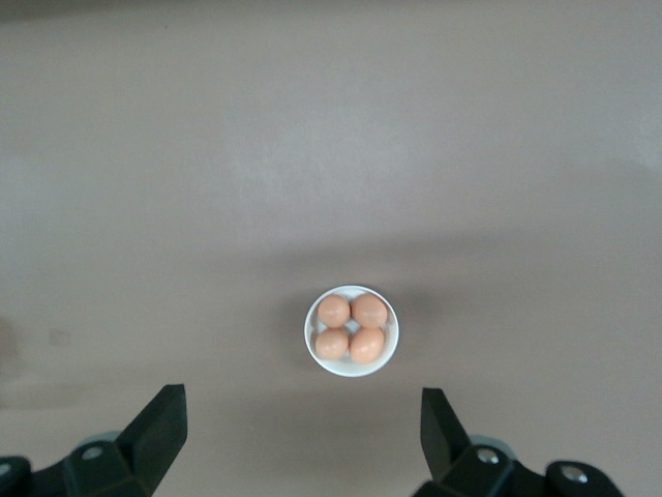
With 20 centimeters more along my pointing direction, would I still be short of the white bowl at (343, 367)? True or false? True.
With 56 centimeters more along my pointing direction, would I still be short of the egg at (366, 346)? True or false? False.
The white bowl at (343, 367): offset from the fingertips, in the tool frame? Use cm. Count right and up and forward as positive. [+2.8, -13.3, +34.5]
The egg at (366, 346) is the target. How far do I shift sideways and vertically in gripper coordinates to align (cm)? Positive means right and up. [+5.6, -10.2]
